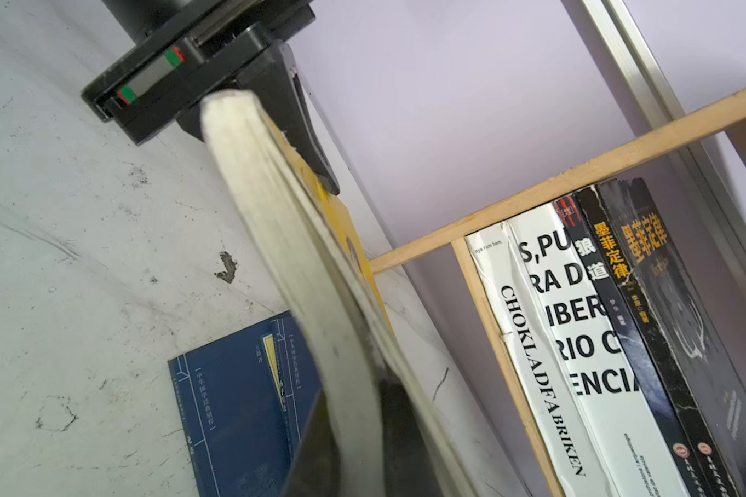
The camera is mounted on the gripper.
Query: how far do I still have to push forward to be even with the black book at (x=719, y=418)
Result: 4 in from the fingertips.
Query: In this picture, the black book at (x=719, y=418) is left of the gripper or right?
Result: I'm going with right.
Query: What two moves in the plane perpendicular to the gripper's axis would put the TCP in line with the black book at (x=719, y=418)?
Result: You'd move 10 in to the right and 6 in down.
